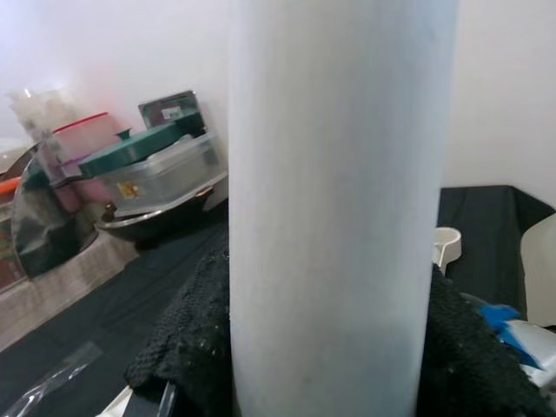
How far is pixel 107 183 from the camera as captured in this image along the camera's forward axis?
977mm

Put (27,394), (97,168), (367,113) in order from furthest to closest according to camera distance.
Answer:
(97,168)
(27,394)
(367,113)

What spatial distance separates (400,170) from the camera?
5.8 cm

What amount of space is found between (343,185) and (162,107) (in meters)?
1.06

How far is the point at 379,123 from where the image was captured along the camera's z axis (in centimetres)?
5.7

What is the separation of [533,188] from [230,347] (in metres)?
0.81

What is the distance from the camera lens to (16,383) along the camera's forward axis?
569mm

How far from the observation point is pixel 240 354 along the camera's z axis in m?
0.06

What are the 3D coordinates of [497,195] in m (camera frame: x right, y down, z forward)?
(0.428, -0.030, 0.694)

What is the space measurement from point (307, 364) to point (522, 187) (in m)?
0.80

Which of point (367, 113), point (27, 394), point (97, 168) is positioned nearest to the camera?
point (367, 113)

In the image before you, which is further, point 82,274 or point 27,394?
point 82,274

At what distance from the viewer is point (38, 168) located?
101.4 centimetres

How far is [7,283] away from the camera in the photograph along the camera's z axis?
2.961ft

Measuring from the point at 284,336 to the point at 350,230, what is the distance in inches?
0.77

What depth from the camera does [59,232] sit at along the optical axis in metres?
1.00

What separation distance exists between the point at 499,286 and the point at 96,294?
76.5 cm

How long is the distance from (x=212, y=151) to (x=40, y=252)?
0.54 metres

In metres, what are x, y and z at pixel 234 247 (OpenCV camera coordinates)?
(-0.008, 0.006, 0.060)

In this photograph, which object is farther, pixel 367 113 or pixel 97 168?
pixel 97 168

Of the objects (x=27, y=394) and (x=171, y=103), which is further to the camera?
(x=171, y=103)

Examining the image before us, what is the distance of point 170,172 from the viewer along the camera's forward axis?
2.935ft

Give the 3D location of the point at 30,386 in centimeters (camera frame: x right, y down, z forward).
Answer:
(-39.3, 27.7, 55.4)
